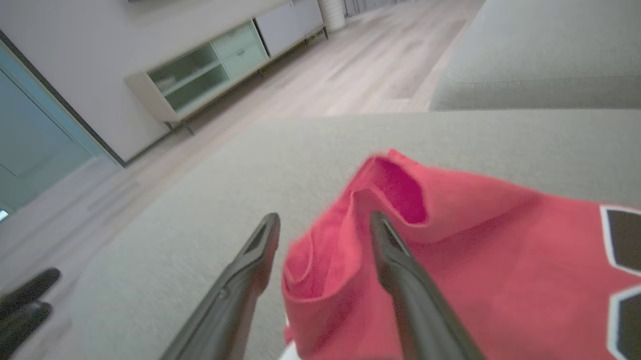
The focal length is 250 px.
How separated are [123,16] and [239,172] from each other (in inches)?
88.95

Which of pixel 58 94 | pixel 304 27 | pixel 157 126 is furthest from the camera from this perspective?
pixel 304 27

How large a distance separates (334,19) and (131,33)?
2153mm

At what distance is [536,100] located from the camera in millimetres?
392

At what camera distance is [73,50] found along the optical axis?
1578 mm

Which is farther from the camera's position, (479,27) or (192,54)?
(192,54)

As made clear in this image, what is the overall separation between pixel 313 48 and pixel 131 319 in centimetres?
306.7

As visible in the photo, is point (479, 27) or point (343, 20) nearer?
point (479, 27)

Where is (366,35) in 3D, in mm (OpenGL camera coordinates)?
(440, 1576, -2332)

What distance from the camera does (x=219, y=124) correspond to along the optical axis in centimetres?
187.6

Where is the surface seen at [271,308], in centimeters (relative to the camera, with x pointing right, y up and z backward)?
(-4.1, -8.9, -20.0)

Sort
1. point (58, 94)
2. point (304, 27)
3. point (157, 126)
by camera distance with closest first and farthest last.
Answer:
point (58, 94) < point (157, 126) < point (304, 27)

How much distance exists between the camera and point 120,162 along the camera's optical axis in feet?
6.462

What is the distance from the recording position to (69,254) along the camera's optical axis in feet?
4.130

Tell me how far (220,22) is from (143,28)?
63.5cm

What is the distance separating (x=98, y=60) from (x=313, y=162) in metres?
2.302

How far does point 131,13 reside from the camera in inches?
67.84

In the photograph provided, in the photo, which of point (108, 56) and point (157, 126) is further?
point (157, 126)

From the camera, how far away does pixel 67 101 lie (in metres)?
1.641

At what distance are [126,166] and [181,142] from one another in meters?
0.534

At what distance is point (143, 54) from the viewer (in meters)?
1.853

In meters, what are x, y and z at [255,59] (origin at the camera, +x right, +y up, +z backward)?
(-0.574, 1.237, -2.144)

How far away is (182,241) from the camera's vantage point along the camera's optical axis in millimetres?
312
